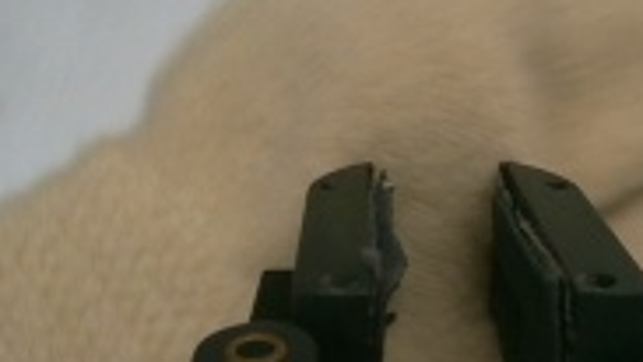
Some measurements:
[request] Point (317,247) is it farther from camera than point (251,163)? Reply YES or NO.
[reply] NO.
[request] Camera distance of point (163,240)? [inches] Roughly is fine. Digits only.
[reply] 5
[request] whether point (50,318) is farther from the viewer than point (54,117)
Reply YES or NO.
[reply] NO.
[request] how far away is point (191,156) from the camera in this shot
[inches] Roughly is fine. Digits only.
[reply] 5
[request] Guess how far point (627,22) is from the lens. [inches] Roughly is fine. Digits only.
[reply] 5
